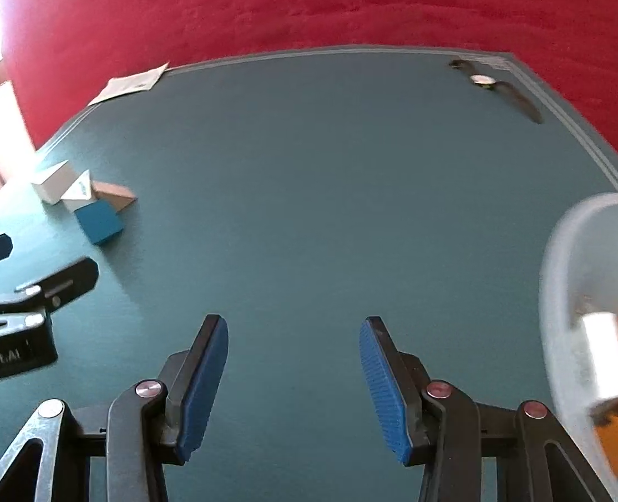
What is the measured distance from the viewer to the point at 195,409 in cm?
7.6

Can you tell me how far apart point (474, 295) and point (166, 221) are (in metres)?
0.21

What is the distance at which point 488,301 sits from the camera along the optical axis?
6.60 inches

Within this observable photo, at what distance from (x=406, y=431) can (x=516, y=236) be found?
17.8cm

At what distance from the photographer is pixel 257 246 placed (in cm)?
21.4

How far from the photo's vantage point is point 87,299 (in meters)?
0.20

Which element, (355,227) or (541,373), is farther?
(355,227)

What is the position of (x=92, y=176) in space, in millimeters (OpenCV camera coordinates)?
(-232, -79, 311)

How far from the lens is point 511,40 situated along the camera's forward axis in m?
0.44

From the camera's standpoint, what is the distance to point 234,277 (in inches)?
7.85

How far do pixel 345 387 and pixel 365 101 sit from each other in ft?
0.98

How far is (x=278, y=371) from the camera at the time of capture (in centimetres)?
15.7

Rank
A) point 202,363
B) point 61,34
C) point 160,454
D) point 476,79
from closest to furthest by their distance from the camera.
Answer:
point 160,454
point 202,363
point 476,79
point 61,34

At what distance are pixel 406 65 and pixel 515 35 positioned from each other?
254mm

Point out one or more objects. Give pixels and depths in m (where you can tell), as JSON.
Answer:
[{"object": "blue block", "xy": [99, 221], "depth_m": 0.221}, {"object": "paper slip", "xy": [132, 82], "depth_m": 0.515}, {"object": "clear plastic bowl", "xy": [568, 257]}, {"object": "wristwatch", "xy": [496, 85], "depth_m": 0.344}, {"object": "white block", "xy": [604, 363]}]

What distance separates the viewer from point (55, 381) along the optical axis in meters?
0.15

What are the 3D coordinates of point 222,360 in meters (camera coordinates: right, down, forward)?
(-0.028, 0.037, 0.108)

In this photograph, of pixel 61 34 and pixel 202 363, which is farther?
pixel 61 34
